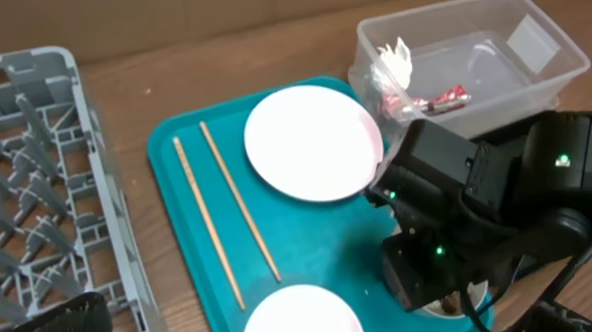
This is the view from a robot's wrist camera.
object width the round white plate at (314,148)	185 millimeters.
